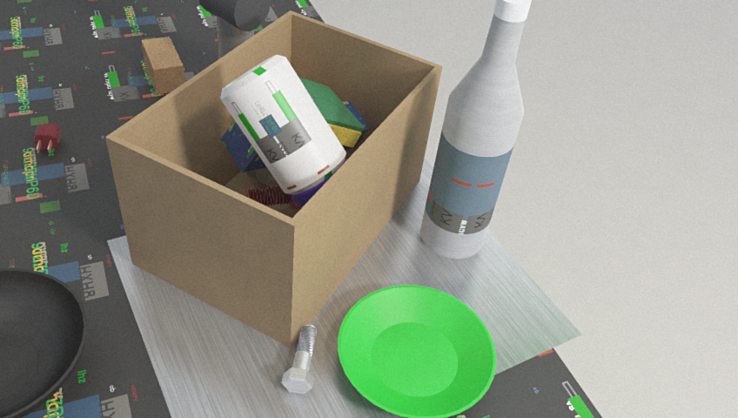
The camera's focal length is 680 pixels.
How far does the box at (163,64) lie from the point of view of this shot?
It's roughly 0.927m from the lens.
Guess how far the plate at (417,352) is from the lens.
About 0.672m.
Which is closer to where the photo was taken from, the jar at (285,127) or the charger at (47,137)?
Going with the jar.
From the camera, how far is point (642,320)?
It's roughly 1.555m from the lens.
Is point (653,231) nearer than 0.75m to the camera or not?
Nope
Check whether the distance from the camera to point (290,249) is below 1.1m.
Yep
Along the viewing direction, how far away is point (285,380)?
Maybe 0.618m.
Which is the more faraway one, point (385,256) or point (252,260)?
Point (385,256) is deeper.
